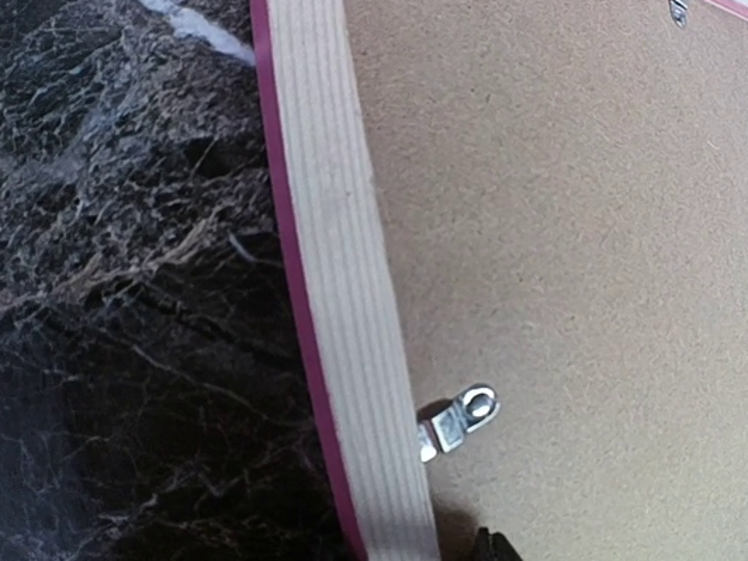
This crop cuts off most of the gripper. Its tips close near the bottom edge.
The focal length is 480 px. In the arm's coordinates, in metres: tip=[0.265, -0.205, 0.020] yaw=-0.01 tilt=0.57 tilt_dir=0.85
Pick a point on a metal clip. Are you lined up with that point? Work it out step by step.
Metal clip: pixel (473, 408)
Going straight down, the gripper lands at: (405, 556)
Error right in the image ≈ 0.015 m
Error up in the image ≈ 0.031 m
Image right, in the arm's axes = (cos(yaw), sin(yaw)) = (cos(-0.01), sin(-0.01)) = (1.000, -0.010)
Image up, in the arm's axes = (-sin(yaw), cos(yaw)) = (0.010, 1.000)
Move = error right * image right + error up * image up = 0.015 * (1.000, -0.010) + 0.031 * (0.010, 1.000) = (0.015, 0.031) m
Target = tip + move = (0.265, -0.205) + (0.015, 0.031) = (0.280, -0.174) m
Distance to move = sqrt(0.015^2 + 0.031^2) = 0.034 m
Lined up (within 0.02 m)? 0.034 >= 0.02, so no
